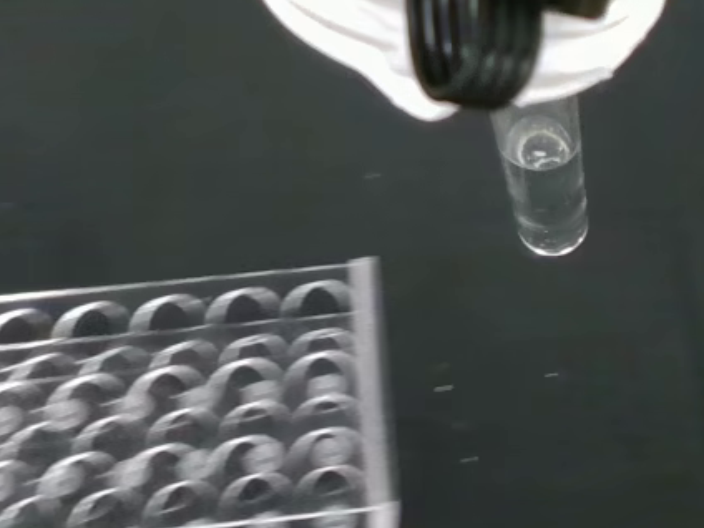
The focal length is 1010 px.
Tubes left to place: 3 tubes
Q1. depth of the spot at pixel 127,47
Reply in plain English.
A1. Approximately 0.467 m.

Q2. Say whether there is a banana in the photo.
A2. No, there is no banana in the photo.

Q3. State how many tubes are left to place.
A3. 3 tubes

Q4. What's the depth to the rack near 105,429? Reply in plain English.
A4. Its depth is about 0.376 m.

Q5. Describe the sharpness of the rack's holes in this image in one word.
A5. Blurry

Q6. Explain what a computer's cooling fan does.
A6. It moves air through the computer to carry heat away from its parts.

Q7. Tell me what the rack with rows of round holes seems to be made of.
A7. It seems to be made of clear plastic.

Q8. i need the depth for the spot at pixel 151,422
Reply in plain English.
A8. That's 0.377 m.

